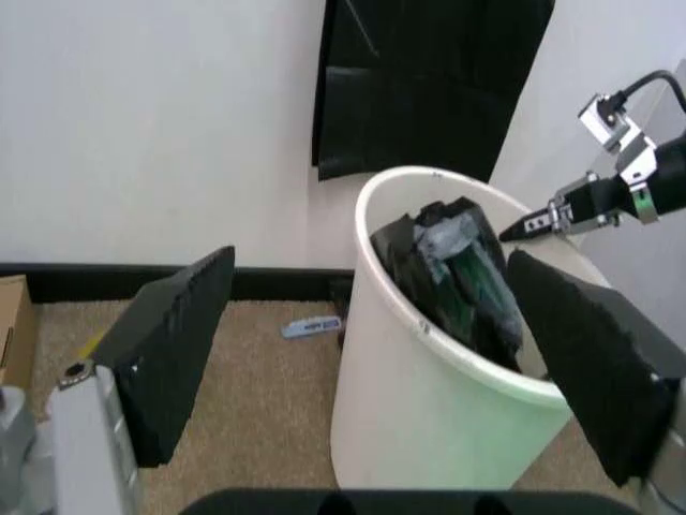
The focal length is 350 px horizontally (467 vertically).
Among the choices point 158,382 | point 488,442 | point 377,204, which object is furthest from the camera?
point 377,204

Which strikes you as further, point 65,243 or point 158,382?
point 65,243

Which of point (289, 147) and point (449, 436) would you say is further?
point (289, 147)

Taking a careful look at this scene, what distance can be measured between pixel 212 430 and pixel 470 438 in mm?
324

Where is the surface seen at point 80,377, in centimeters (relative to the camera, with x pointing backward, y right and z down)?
(-6.9, -5.2, 1.8)

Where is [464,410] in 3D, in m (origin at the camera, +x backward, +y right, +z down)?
(-0.271, 0.096, 0.088)

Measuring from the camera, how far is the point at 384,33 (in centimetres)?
43.6

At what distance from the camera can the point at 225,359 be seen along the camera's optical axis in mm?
518

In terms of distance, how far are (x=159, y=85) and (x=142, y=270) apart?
0.216m

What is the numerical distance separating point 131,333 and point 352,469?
35.6cm

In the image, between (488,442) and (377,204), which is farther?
(377,204)

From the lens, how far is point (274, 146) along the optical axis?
49.7 cm

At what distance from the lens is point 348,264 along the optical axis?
63.4cm

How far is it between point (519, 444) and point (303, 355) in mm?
342

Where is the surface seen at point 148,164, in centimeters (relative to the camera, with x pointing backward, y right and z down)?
(-46.2, -26.0, -9.6)

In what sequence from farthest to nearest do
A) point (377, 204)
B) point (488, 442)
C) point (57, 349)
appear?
point (57, 349)
point (377, 204)
point (488, 442)

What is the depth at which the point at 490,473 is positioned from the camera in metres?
0.306

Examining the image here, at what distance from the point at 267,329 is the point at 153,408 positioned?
0.502 metres

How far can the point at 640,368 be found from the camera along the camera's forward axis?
0.075 metres

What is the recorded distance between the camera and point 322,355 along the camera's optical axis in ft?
1.862

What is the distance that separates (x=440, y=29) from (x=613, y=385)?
453 millimetres

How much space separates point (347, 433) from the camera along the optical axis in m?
0.389

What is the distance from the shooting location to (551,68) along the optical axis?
1.821 feet
